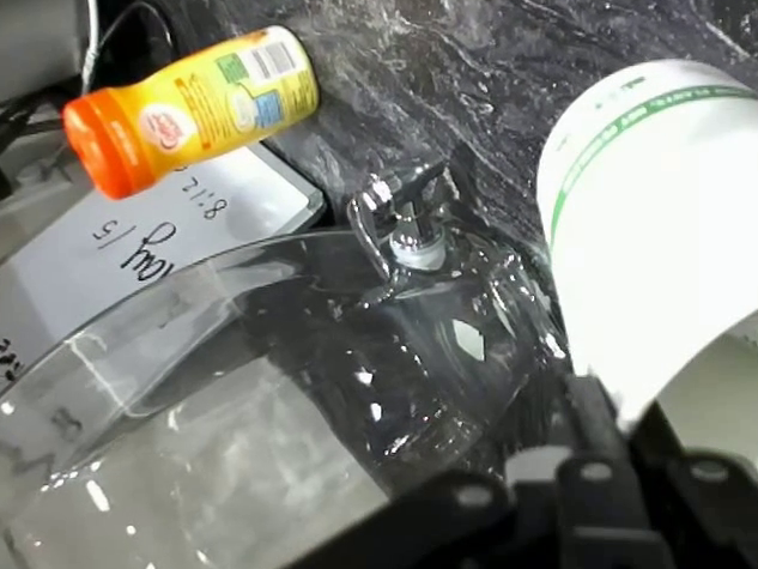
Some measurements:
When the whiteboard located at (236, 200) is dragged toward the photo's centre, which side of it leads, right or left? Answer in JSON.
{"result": "right"}
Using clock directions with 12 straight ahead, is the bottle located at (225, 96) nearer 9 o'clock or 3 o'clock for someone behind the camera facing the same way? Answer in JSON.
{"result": "9 o'clock"}
